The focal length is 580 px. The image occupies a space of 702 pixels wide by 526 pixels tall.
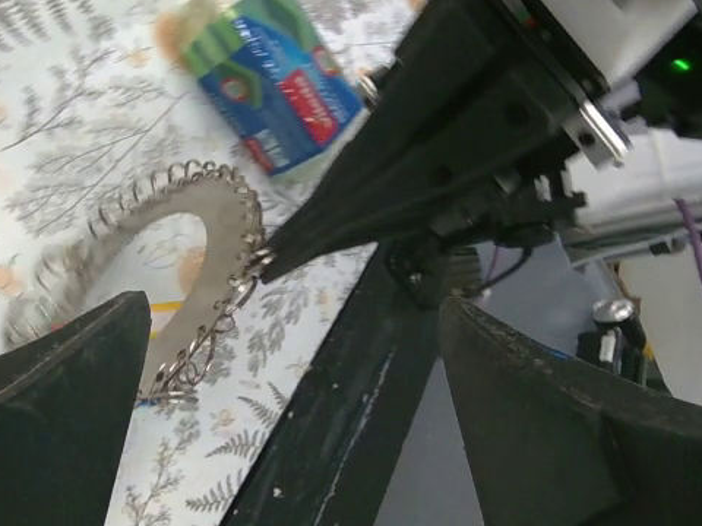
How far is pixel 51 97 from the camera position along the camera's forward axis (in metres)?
0.319

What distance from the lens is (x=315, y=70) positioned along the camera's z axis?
0.403 metres

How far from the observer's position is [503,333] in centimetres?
11.5

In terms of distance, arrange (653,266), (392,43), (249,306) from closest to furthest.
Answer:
1. (249,306)
2. (392,43)
3. (653,266)

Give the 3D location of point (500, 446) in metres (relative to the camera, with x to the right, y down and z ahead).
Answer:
(0.027, 0.033, 0.107)

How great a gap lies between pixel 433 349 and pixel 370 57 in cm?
29.7

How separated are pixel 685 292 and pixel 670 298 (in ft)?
0.218

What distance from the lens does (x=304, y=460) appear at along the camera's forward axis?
41.6 cm

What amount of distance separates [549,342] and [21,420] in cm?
74.2

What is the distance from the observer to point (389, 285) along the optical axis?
52.9 centimetres

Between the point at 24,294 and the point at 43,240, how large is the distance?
0.032m

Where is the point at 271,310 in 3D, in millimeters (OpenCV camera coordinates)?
(-58, 34, 417)

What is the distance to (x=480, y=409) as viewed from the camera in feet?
0.387

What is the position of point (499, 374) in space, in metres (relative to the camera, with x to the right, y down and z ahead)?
(0.027, 0.020, 0.107)

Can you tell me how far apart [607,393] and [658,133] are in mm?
434

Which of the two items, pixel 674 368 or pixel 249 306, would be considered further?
pixel 674 368

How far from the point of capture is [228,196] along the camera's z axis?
0.245m

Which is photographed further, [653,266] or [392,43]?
[653,266]

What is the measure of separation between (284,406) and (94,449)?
30.8cm

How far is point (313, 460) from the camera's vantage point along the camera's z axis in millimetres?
422

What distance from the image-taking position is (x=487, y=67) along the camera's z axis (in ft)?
0.584

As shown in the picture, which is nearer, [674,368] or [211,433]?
[211,433]

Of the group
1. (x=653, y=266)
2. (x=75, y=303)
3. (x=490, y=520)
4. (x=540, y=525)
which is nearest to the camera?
(x=540, y=525)
